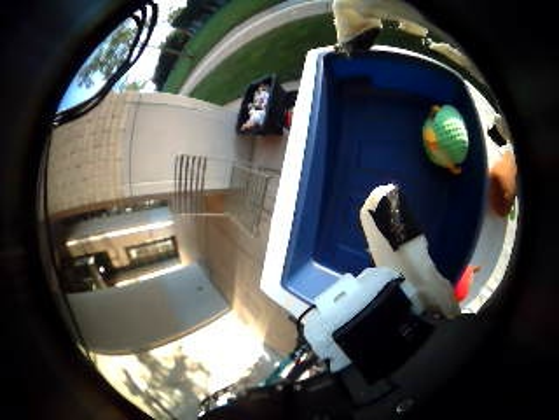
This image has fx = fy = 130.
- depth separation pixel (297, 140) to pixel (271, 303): 1.37 m
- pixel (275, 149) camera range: 1.31 m
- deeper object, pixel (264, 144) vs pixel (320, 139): pixel (264, 144)
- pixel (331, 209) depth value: 0.23 m
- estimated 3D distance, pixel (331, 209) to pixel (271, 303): 1.98 m
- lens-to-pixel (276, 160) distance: 1.30 m
